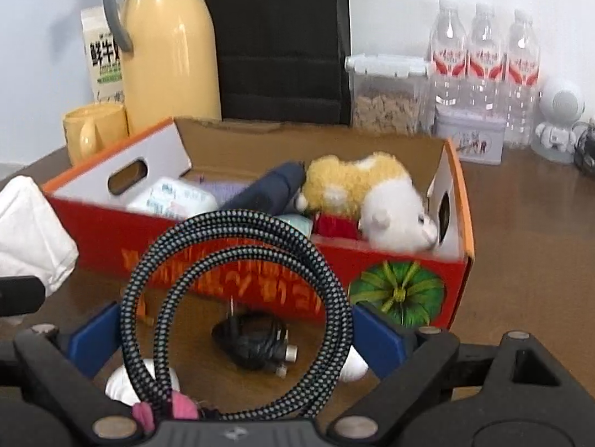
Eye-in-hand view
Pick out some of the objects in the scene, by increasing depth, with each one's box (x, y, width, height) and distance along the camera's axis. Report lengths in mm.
- white plush toy: [359, 173, 79, 81]; 302 mm
- red cardboard box: [44, 119, 430, 209]; 372 mm
- clear plastic water bottle: [505, 10, 35, 136]; 487 mm
- clear plastic water bottle: [463, 3, 42, 111]; 513 mm
- yellow mug: [63, 102, 66, 63]; 515 mm
- clear plastic food container: [345, 55, 86, 79]; 524 mm
- clear plastic water bottle: [430, 0, 36, 107]; 542 mm

